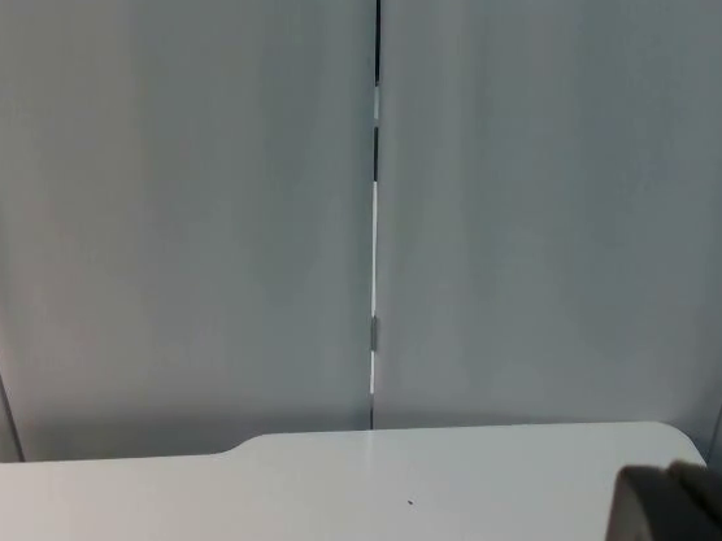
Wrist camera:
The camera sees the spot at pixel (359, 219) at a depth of 30.5 inches.
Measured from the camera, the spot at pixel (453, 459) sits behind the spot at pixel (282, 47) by 6.5 inches.
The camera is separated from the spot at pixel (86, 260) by 31.5 inches.
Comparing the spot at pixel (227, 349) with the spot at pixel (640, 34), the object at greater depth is the spot at pixel (227, 349).
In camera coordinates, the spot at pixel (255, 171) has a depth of 29.5 inches.
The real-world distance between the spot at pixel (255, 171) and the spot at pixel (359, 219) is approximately 4.3 inches.
